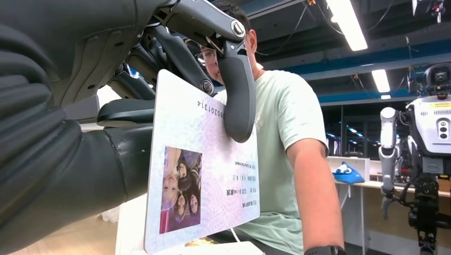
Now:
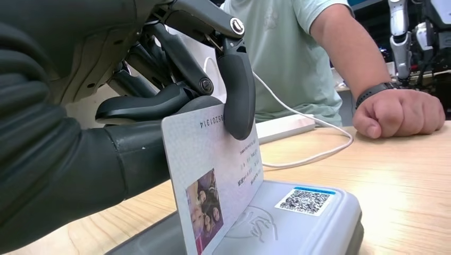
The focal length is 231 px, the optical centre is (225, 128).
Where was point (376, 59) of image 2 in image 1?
[330, 214]
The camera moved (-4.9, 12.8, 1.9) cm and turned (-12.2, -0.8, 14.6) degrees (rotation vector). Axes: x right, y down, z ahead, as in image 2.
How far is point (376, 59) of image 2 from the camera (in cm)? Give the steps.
Match in image 1: (330, 214)
Lens distortion: small
Without the rotation = (330, 214) rotated by (12.2, 0.8, -14.6) degrees = (341, 134)
Disparity in y = 134 − 59 = 75 px
Pixels from centre = 134 − 128 = 6 px
Depth = (focal length × move down − pixels from centre × move ahead) ÷ disparity = (231 × 12.8 − 6 × 1.9) ÷ 75 = (2956.8 − 11.4) ÷ 75 = 2945.4 ÷ 75 = 39.3 cm
